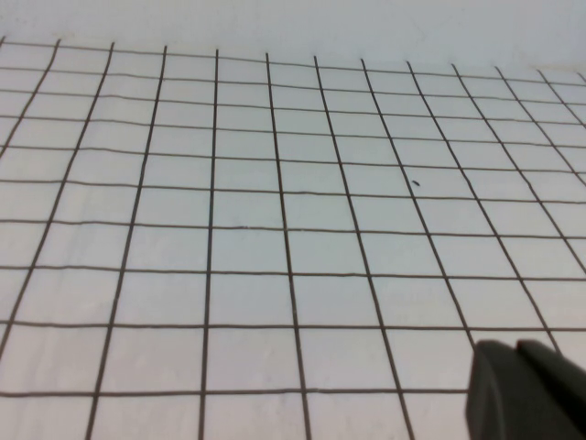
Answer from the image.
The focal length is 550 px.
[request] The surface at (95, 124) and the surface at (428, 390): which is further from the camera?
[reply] The surface at (95, 124)
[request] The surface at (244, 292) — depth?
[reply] 346 mm
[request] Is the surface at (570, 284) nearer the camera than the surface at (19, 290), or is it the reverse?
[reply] The surface at (19, 290)
